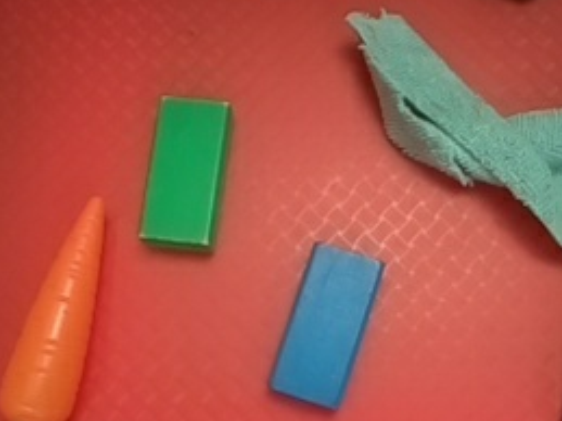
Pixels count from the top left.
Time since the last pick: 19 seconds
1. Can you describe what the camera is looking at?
The camera looks down at a few items spread out on a red surface with a woven-looking pattern. There are two rectangular blocks near the middle, a carrot-shaped object on the left and a piece of fabric at the upper right.
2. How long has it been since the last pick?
It has been 19 seconds since the last pick.
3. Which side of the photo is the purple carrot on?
The carrot is on the left side, but it is orange, not purple.
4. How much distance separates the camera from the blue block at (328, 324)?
279 mm.
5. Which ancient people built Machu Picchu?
The Inca
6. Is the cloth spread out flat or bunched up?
The cloth is bunched up and twisted.
